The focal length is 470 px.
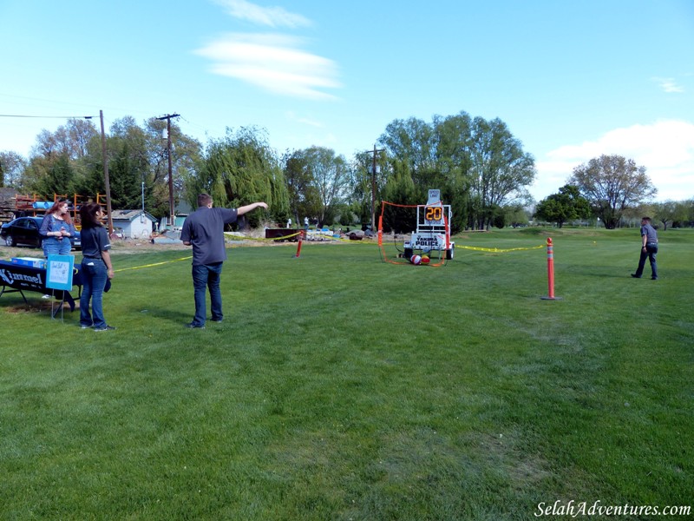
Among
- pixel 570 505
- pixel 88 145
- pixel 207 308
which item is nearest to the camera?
pixel 570 505

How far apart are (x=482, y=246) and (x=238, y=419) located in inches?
1423

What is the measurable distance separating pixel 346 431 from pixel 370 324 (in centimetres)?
372

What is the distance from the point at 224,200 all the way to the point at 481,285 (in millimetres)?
32895

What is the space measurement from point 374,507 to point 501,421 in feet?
5.13

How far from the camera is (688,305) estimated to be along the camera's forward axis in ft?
29.9

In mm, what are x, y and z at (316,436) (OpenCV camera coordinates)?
(-235, 1342, 3592)

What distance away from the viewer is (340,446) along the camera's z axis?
11.2 ft

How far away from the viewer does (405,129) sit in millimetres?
67188

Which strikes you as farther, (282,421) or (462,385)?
(462,385)

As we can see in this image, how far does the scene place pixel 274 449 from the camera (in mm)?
3400

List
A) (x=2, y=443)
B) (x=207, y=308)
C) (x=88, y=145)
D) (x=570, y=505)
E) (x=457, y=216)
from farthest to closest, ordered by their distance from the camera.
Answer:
(x=88, y=145), (x=457, y=216), (x=207, y=308), (x=2, y=443), (x=570, y=505)

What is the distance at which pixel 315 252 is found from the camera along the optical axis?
81.3ft

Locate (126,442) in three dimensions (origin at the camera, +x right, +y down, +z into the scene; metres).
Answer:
(-1.64, 1.35, 3.49)

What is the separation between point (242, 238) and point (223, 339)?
23919 millimetres

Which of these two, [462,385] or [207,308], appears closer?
[462,385]

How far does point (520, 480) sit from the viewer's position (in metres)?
3.00

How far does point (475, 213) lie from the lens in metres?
70.8

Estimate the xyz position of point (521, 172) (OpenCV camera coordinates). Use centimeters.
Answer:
(2665, -1343, 7169)

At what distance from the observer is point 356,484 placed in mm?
2949

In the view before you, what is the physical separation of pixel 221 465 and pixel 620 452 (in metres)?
2.76

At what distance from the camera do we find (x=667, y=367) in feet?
16.9

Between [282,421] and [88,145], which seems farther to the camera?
[88,145]
